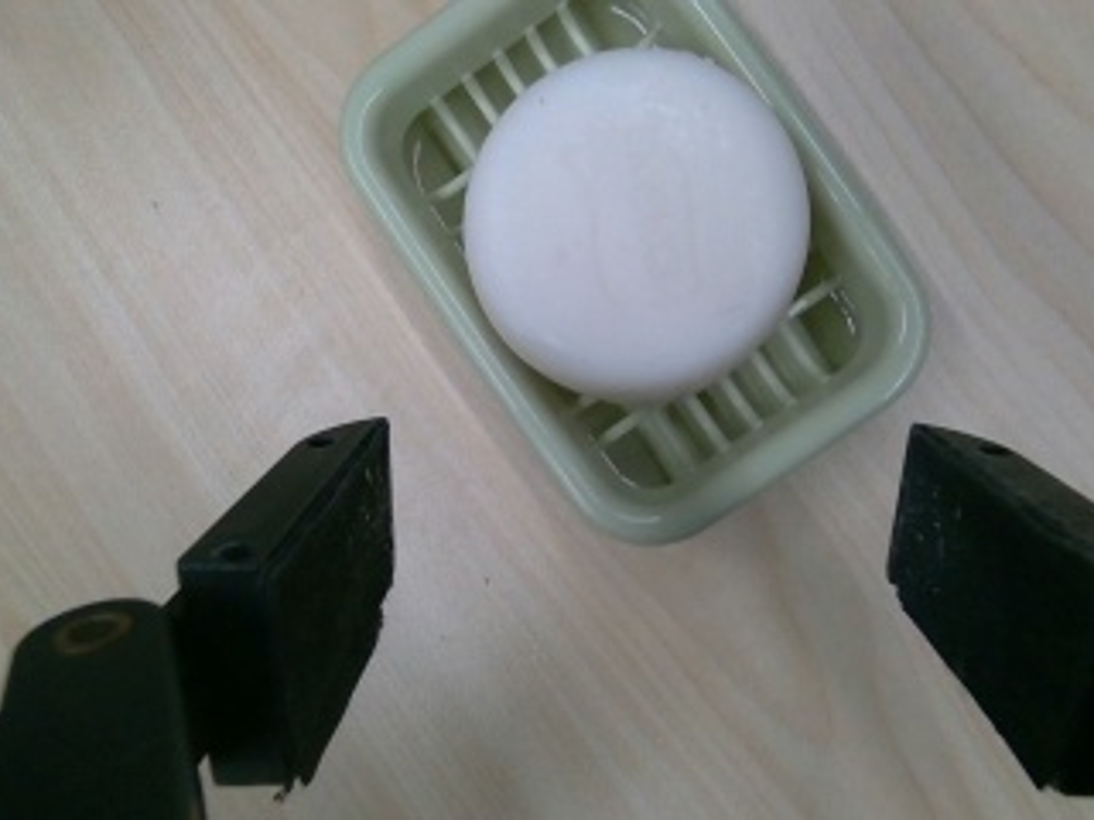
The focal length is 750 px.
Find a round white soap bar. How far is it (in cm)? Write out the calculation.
Position in the image: (637, 216)
Edge pixels: (511, 347), (758, 101)
Size in the image = sqrt((758 - 511)^2 + (347 - 101)^2) = 349 px
Physical size: about 6.3 cm
Depth = focal length * physical size / size in the image = 750 * 6.3 / 349 = 13.5 cm
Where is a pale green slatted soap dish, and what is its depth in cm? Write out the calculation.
Position in the image: (866, 363)
Edge pixels: (465, 346), (807, 107)
Size in the image = sqrt((807 - 465)^2 + (346 - 107)^2) = 417 px
Physical size: about 8.6 cm
Depth = focal length * physical size / size in the image = 750 * 8.6 / 417 = 15.5 cm
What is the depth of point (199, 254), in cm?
19.7
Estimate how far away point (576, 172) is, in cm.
13.4
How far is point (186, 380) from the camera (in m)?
0.198
